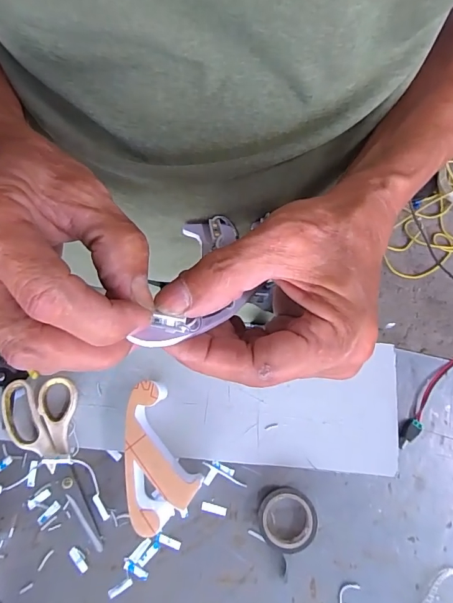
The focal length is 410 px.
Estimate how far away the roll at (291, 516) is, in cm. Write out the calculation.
Opposite edges: (287, 487), (287, 553)
Actual span ~ 6.6 cm
Apparent span = 553 - 487 = 66 px
Distance from the camera = focal length * actual span / apparent span = 410 * 6.6 / 66 = 41.0 cm
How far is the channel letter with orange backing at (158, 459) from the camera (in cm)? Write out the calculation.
Opposite edges: (145, 380), (156, 535)
Actual span ~ 15.6 cm
Apparent span = sqrt((156 - 145)**2 + (535 - 380)**2) = 155 px
Distance from the camera = focal length * actual span / apparent span = 410 * 15.6 / 155 = 41.3 cm
